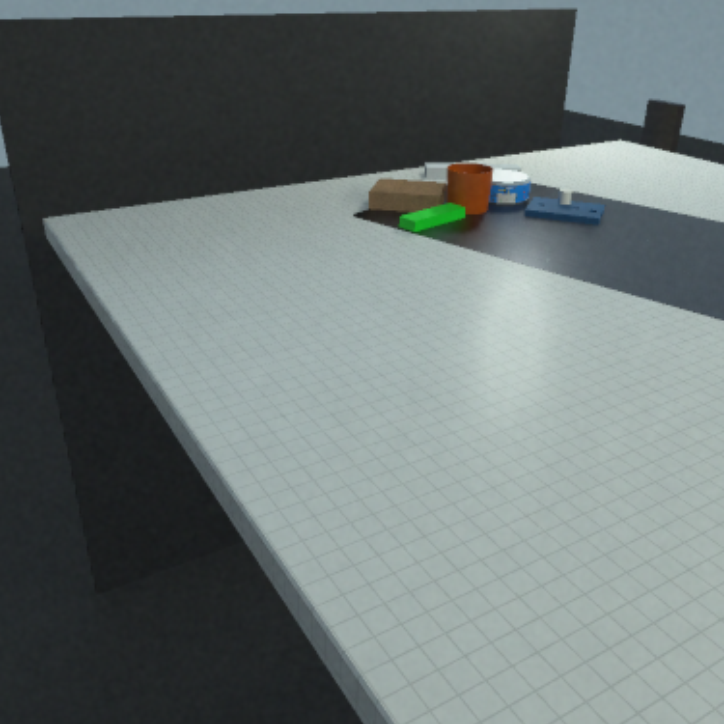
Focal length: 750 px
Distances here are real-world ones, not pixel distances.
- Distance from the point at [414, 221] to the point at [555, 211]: 21.4 centimeters
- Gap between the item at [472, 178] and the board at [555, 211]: 5.3 centimeters
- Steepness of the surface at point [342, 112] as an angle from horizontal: 90°
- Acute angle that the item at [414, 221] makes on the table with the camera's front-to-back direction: 48°
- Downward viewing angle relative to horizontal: 28°
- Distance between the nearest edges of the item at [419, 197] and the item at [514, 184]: 4.4 centimeters
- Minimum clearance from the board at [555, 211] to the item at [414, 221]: 8.6 centimeters
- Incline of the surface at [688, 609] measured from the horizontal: 0°
